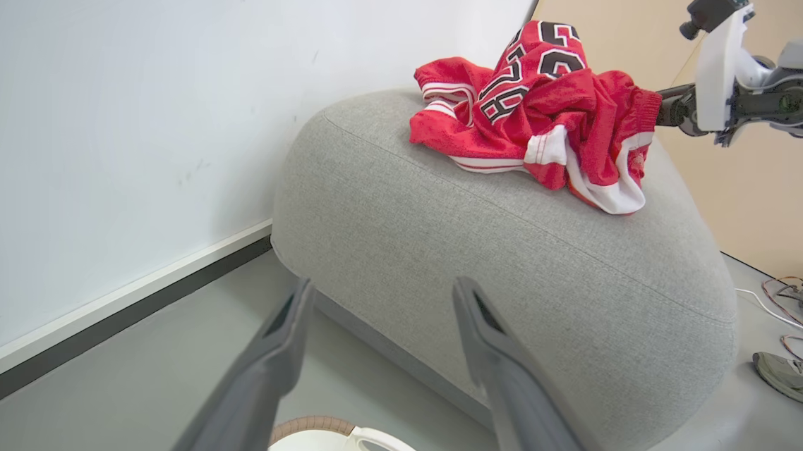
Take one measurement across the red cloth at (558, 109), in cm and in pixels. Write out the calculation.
Actual span ≈ 28.2 cm
Endpoints: (420, 68), (651, 137)
Span in the image = √((651 - 420)² + (137 - 68)²) = 241 px
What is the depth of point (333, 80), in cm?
60.8
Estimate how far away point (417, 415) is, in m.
0.509
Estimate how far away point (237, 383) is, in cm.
7.2
